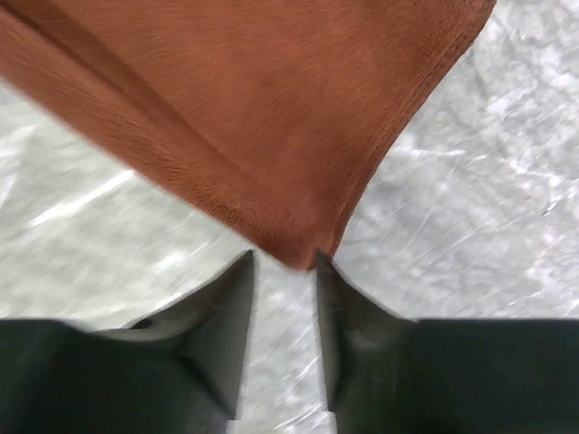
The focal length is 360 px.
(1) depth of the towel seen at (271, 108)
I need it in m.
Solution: about 0.15 m
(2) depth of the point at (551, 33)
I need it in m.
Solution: about 0.18 m
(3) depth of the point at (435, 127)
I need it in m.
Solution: about 0.19 m
